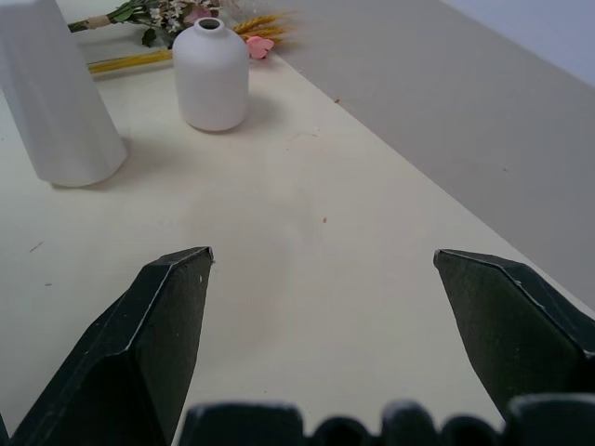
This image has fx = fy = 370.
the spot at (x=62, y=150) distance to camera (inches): 10.4
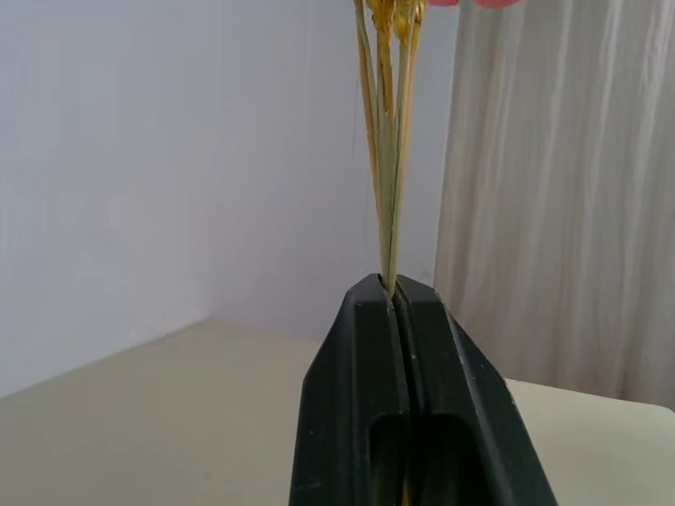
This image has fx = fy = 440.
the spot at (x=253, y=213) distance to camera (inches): 33.6
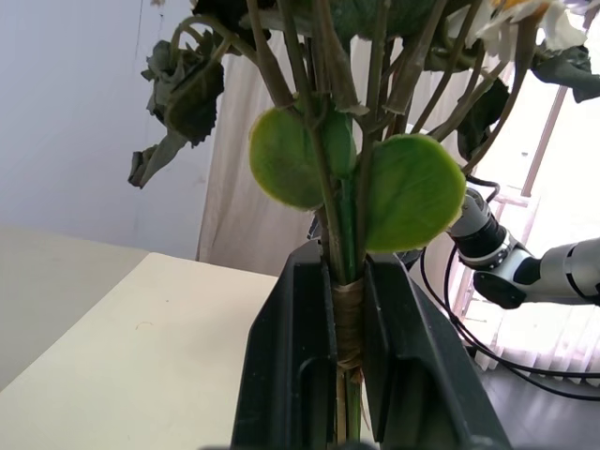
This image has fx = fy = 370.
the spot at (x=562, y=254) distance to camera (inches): 14.3
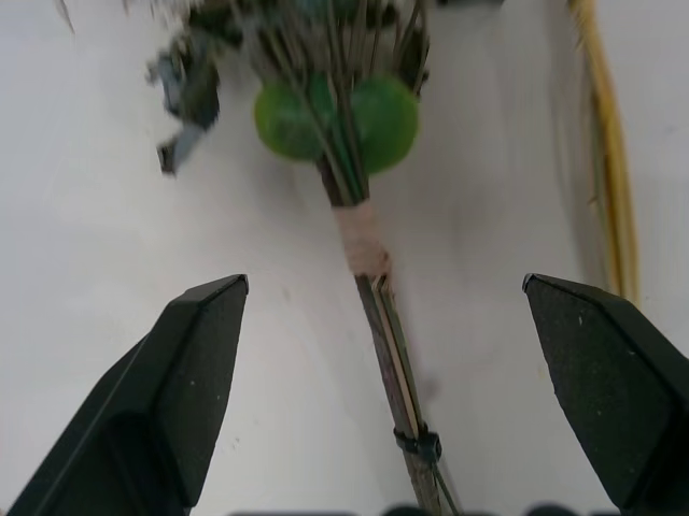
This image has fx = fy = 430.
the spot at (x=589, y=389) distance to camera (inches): 3.0
